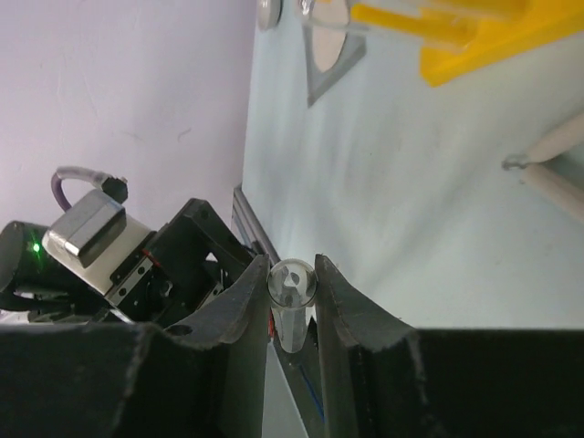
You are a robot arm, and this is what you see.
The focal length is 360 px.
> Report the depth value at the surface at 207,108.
roughly 72.3cm
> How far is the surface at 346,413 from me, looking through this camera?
roughly 6.2cm
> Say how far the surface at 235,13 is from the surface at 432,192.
roughly 59.5cm
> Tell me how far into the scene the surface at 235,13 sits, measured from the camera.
roughly 66.0cm
